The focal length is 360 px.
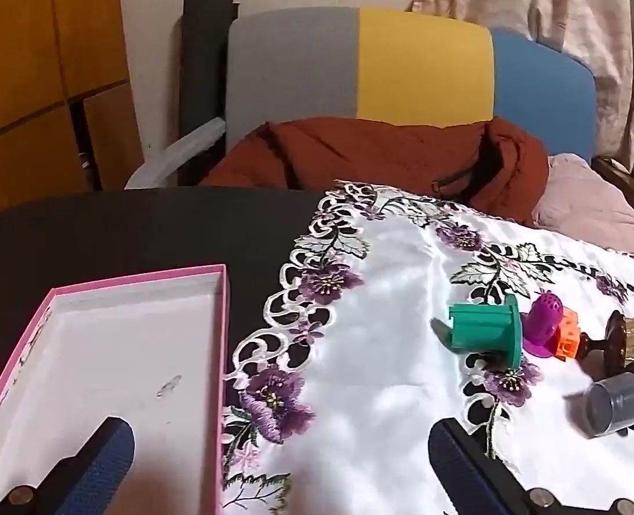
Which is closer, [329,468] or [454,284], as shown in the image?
[329,468]

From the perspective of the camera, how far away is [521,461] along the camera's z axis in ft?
0.599

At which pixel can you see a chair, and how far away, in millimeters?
(405, 64), 866 millimeters

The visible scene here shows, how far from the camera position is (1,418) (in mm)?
176

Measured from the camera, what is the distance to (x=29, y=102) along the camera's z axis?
69.0cm

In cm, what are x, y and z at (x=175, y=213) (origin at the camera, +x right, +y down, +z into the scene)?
(-19.0, -6.4, 45.9)

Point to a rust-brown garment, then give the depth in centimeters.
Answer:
[381,152], 75.1 centimeters

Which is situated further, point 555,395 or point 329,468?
point 555,395

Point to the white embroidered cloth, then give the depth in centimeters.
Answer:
[376, 385], 23.7 centimeters

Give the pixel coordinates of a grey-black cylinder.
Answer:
[620, 402]

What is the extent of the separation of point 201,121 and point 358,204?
2.728 ft

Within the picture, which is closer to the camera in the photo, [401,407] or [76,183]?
[401,407]

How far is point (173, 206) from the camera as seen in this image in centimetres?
47.7

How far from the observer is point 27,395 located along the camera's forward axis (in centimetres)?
20.6

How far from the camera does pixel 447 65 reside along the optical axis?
0.849 metres

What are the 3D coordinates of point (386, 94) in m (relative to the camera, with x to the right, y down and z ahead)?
(0.197, -0.451, 0.901)

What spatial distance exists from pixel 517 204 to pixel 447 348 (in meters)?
0.530

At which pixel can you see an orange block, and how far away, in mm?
(568,337), 253 mm

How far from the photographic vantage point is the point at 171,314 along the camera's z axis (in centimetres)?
29.5

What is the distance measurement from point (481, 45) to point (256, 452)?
109.7 centimetres

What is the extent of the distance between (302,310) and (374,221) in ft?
0.591

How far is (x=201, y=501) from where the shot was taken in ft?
0.524
